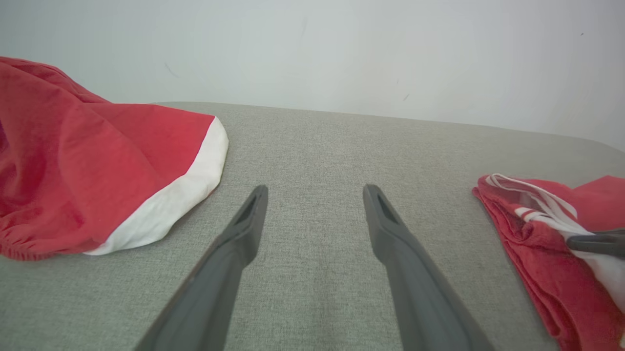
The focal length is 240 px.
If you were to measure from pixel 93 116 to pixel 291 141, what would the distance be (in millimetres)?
199

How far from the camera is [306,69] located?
1.835ft

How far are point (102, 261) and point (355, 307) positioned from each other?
0.622ft

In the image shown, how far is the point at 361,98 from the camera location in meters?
0.60

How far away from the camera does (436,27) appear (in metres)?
0.51

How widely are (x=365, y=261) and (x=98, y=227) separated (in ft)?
0.64

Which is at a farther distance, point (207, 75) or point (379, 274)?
point (207, 75)

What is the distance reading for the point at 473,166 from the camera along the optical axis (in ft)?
0.99

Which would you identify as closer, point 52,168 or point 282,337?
point 282,337

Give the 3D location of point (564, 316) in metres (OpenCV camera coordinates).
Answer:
(0.183, 0.095, 0.158)

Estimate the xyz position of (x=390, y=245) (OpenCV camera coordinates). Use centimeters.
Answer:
(2.7, 2.0, 8.0)

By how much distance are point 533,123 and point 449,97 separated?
0.894 ft

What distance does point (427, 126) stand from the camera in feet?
1.35

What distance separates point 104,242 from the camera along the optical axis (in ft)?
0.53

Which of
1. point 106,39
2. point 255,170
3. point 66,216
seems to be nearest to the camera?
point 66,216

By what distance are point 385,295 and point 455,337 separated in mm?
128

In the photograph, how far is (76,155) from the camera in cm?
17.4

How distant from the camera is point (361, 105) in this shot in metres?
0.61

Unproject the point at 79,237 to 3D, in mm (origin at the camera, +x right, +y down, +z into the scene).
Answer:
(-166, 37, 160)

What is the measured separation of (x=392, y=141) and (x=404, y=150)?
28mm

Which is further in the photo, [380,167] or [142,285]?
[380,167]

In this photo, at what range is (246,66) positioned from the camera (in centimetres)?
55.3

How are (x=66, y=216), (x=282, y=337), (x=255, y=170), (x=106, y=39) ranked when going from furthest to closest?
(x=106, y=39)
(x=255, y=170)
(x=66, y=216)
(x=282, y=337)
